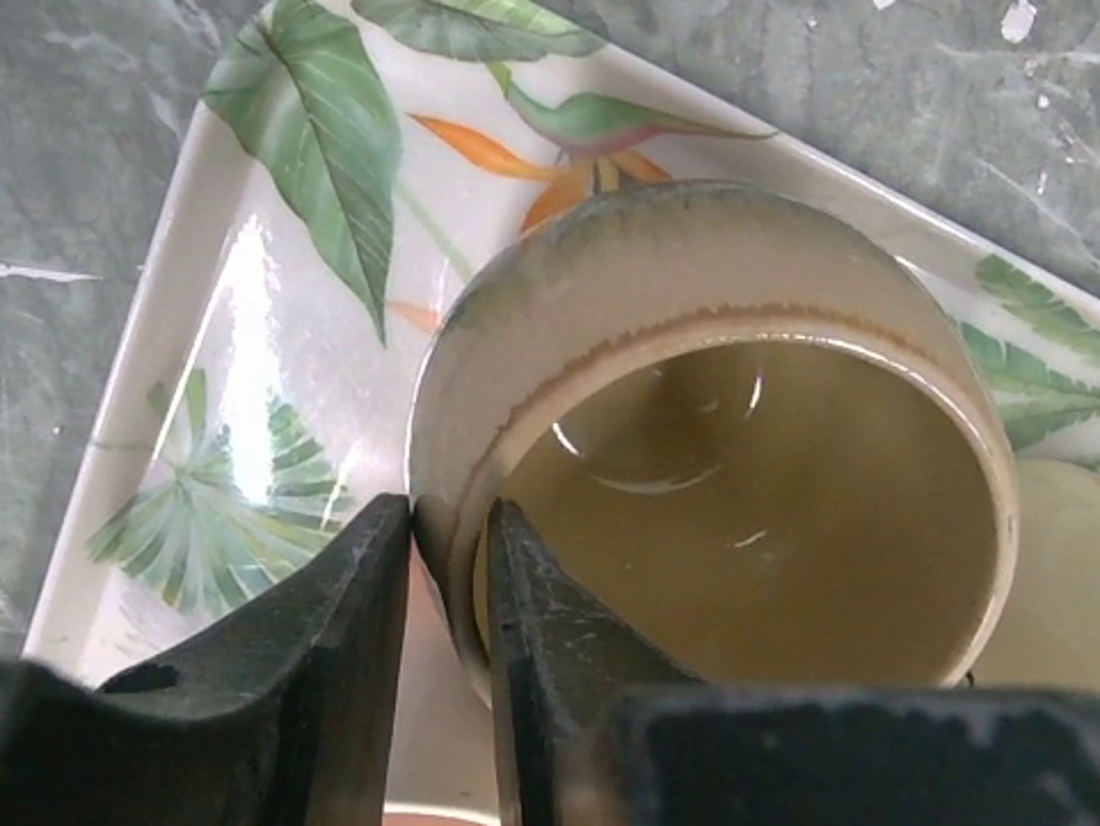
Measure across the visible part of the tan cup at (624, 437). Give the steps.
Real span ≈ 9.1 cm
Endpoints: (409, 443), (999, 429)
Span in the image = √((999 − 409)² + (443 − 429)²) = 590 px
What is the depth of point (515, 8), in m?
0.170
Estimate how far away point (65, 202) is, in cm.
20.5
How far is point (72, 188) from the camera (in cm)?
20.4
